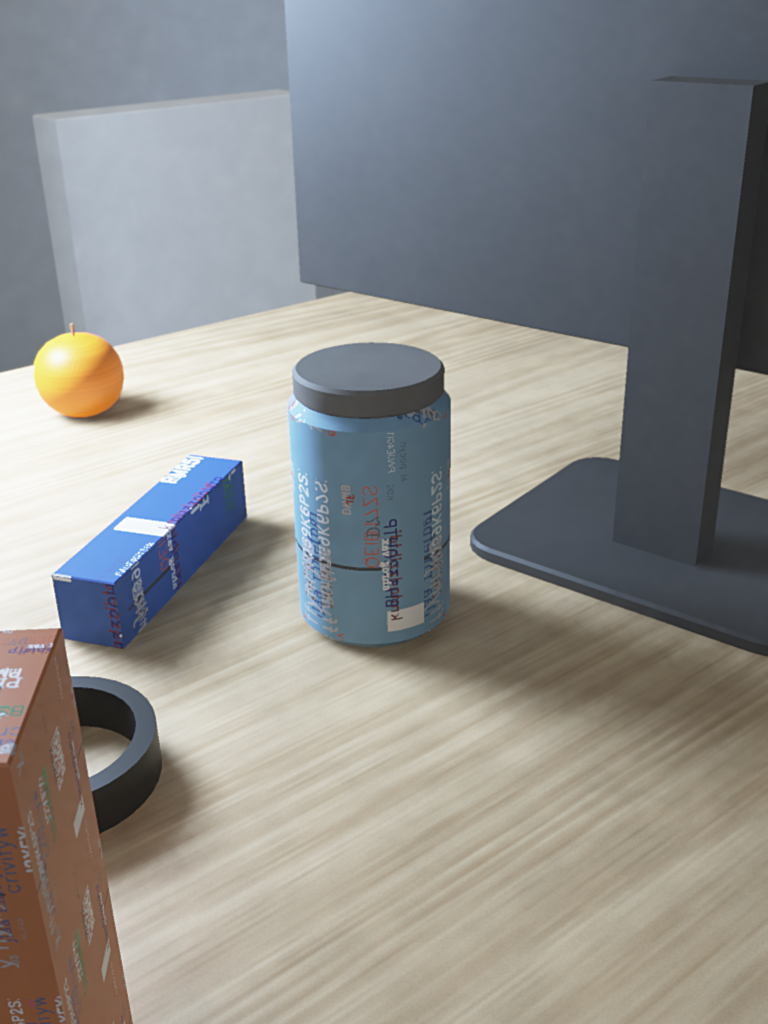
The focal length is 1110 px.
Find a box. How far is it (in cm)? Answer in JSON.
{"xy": [149, 551], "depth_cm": 63.0}
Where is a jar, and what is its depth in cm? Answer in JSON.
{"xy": [371, 491], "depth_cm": 56.3}
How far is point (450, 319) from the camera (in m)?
1.154
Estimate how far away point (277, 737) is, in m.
0.544
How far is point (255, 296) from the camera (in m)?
2.570
